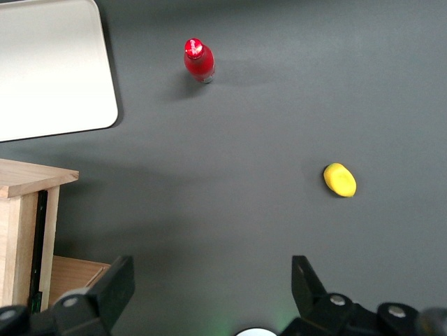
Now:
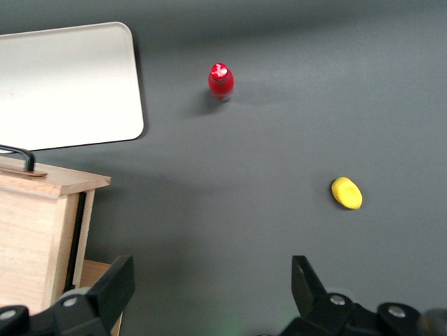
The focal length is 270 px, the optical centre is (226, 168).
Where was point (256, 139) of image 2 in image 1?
[242, 124]
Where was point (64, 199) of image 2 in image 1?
[17, 200]
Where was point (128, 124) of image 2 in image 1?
[100, 111]
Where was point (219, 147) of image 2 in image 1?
[202, 134]
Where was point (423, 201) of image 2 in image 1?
[420, 186]
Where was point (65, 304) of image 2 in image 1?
on the gripper
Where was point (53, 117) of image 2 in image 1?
[16, 105]
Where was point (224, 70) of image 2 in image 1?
[200, 47]
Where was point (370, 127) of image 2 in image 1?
[365, 108]
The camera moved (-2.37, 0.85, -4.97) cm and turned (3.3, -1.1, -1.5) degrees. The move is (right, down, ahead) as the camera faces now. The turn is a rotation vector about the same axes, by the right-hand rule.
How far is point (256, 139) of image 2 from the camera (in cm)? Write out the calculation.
Same point in image 1: (242, 124)
Lens distortion: small
With the camera's turn undone = (242, 124) rotated by (-3.3, 1.1, 1.5) degrees = (248, 140)
Parallax in x = 248 - 256 = -8 px, too small to triangulate
Depth ≈ 65.3 cm
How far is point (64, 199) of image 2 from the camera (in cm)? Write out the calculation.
Same point in image 1: (17, 200)
Lens distortion: small
With the camera's turn undone = (17, 200) rotated by (-3.3, 1.1, 1.5) degrees = (23, 210)
Parallax in x = 23 - 64 = -41 px
Pixels from centre = 23 - 226 = -203 px
Depth = (focal length · move right - pixels from centre · move ahead) / parallax = (270 · (-2.37) - (-203) · (-4.97)) / (-41) = (-639.9 - 1008.91) / (-41) = -1648.81 / (-41) = 40.2 cm
